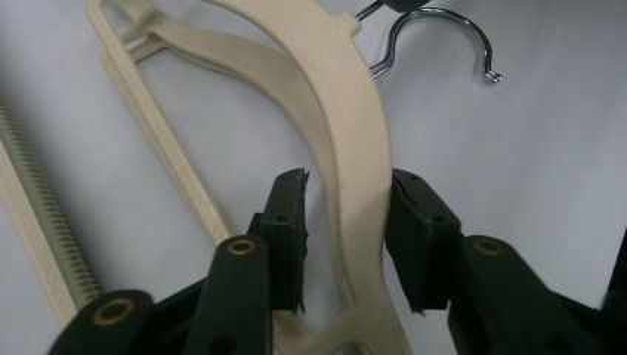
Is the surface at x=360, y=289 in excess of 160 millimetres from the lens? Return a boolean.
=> false
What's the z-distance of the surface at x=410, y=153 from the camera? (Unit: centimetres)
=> It's about 13.6 centimetres away.
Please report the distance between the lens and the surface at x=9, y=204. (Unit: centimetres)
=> About 12.4 centimetres from the camera.
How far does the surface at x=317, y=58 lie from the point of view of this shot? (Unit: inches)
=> Approximately 3.3 inches.
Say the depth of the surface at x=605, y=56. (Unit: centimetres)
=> It's roughly 15.1 centimetres from the lens.
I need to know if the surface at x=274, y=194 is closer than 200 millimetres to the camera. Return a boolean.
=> true
